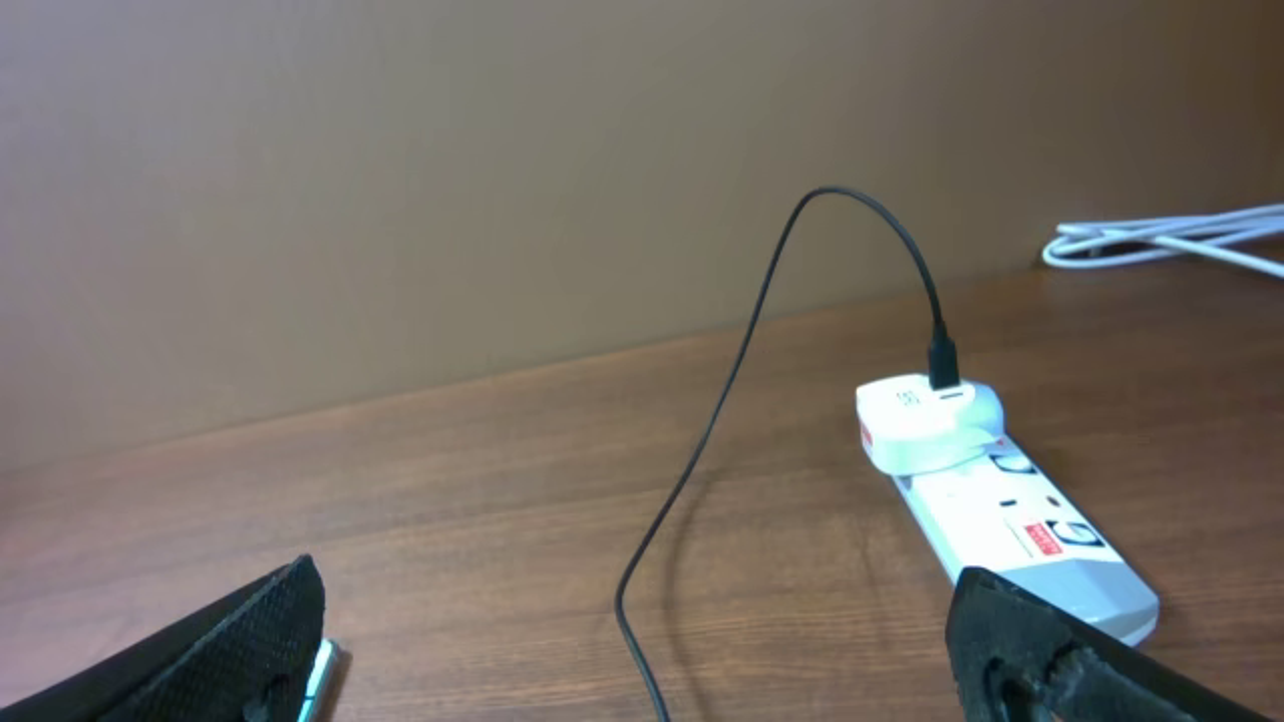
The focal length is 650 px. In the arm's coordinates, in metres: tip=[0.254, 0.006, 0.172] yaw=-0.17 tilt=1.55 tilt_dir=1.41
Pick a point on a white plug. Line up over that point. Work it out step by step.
White plug: at (929, 428)
Going straight down, the gripper lands: below the picture
Offset right in the picture ≈ 0.120 m
Offset up in the picture ≈ 0.214 m
Picture right, in the arm's axes = (cos(yaw), sin(yaw)) = (cos(-0.17), sin(-0.17)) = (0.986, -0.169)
Picture up, in the arm's axes = (-sin(yaw), cos(yaw)) = (0.169, 0.986)
Move = offset right · picture right + offset up · picture up = 0.120 · (0.986, -0.169) + 0.214 · (0.169, 0.986) = (0.154, 0.191) m
Goal = tip + move = (0.254, 0.006) + (0.154, 0.191) = (0.408, 0.197) m
Length of the move = √(0.154² + 0.191²) = 0.245 m
Lined up before the move (within 0.02 m)? 0.245 ≥ 0.02, so no
